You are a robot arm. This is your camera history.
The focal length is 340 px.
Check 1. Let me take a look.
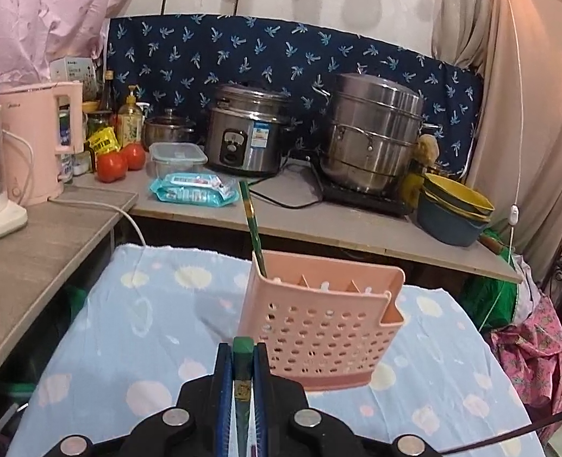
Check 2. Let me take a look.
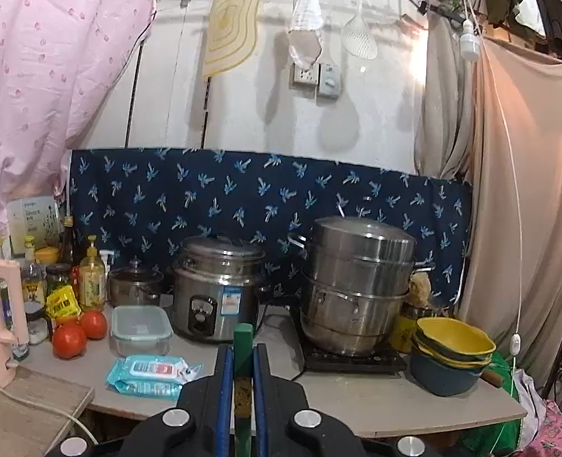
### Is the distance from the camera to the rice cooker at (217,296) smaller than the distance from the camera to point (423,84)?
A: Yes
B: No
A

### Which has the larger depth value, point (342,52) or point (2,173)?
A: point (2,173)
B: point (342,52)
B

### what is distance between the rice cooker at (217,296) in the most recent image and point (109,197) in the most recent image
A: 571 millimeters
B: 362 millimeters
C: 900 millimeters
A

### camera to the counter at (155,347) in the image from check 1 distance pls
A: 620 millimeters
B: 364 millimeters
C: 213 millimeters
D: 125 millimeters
B

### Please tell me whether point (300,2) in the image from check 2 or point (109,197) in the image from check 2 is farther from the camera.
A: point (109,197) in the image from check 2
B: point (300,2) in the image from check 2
A

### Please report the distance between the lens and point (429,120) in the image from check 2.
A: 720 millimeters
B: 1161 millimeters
B

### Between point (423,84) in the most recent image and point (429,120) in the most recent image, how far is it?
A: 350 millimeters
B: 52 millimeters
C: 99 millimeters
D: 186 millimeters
D

